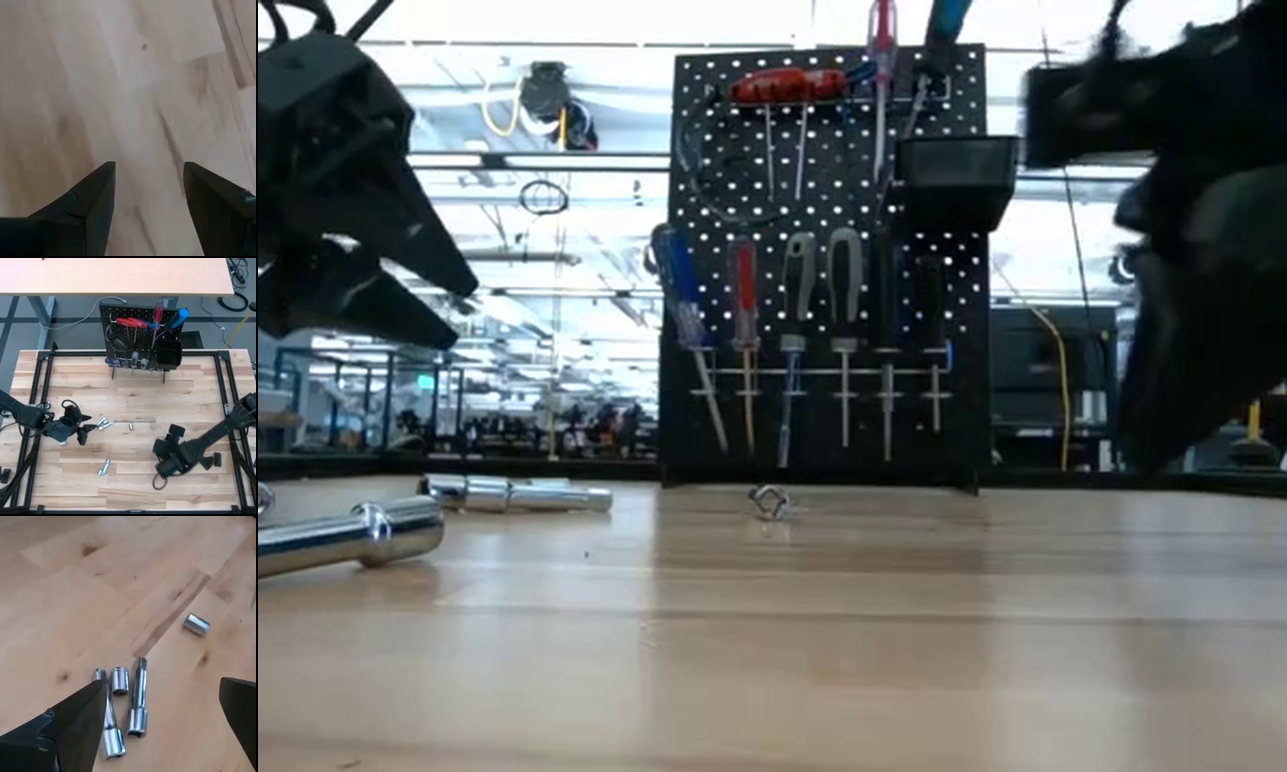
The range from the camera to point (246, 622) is 31 cm.
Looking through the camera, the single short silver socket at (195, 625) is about 26 cm away.
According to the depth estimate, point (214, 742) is 20 cm from the camera.
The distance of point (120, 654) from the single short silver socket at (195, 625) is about 9 cm.
